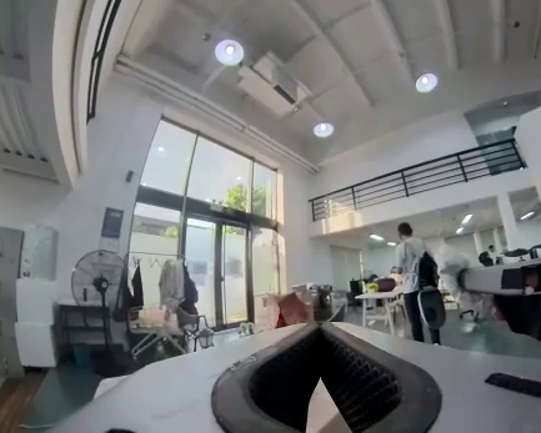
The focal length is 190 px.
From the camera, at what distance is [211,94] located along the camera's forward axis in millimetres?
4317

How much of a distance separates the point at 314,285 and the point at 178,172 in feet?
13.234

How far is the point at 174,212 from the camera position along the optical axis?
3.734 m

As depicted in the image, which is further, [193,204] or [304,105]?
[304,105]

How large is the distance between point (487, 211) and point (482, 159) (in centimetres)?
166.7

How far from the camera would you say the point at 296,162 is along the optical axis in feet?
19.999

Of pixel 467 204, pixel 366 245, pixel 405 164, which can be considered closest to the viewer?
pixel 467 204

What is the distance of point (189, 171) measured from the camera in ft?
13.521

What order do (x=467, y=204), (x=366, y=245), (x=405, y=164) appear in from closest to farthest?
(x=467, y=204), (x=405, y=164), (x=366, y=245)

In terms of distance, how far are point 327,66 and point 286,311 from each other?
564.0 cm

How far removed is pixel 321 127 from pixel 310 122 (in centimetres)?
106.5

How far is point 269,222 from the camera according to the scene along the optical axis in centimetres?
528.9

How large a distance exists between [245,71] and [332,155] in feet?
11.760

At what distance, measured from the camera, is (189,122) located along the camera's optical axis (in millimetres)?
4180

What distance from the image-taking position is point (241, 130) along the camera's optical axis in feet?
15.442

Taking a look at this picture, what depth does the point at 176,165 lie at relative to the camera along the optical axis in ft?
12.958

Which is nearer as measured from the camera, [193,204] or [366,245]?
[193,204]

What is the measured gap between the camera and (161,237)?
11.356 feet

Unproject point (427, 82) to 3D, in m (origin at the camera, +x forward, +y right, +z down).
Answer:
(2.871, 3.298, -3.175)

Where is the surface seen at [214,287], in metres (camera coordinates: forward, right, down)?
(3.927, -1.234, 1.483)

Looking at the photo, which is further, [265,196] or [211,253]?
[265,196]

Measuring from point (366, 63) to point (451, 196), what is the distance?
3.989 metres

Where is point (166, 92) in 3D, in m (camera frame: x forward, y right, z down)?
(3.484, -2.201, -2.494)
